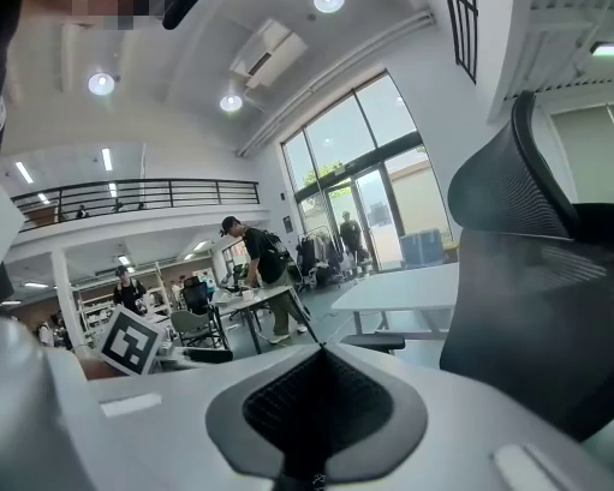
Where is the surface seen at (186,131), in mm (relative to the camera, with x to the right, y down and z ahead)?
(-3361, -3178, 4173)

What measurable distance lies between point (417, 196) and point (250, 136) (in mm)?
4966

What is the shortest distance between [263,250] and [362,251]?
257.1cm

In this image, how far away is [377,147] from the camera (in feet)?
11.382

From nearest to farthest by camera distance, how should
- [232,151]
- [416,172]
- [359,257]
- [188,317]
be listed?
[188,317], [416,172], [359,257], [232,151]

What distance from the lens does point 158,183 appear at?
3.726 meters

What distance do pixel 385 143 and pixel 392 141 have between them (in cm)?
16.8

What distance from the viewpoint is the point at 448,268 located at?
839 millimetres

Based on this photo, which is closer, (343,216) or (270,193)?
(343,216)

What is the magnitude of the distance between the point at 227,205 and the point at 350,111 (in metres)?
3.918

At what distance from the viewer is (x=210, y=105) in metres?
4.066

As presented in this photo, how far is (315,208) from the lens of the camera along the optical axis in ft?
15.801

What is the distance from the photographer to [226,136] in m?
4.991

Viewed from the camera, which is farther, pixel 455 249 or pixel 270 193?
pixel 270 193

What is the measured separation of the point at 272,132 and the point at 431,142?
13.726 feet

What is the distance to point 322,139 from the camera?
4.361 metres

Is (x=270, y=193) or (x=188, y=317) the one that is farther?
(x=270, y=193)

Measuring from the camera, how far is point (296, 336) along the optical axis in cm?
218.9

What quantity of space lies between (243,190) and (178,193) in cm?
189.3

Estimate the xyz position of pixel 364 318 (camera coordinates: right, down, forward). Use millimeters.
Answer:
(732, 940, 2149)

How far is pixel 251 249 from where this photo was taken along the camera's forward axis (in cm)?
212.7

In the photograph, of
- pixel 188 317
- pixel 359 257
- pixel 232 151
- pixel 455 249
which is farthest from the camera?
pixel 232 151

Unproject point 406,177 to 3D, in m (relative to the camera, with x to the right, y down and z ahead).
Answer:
(1.966, -1.394, 3.226)
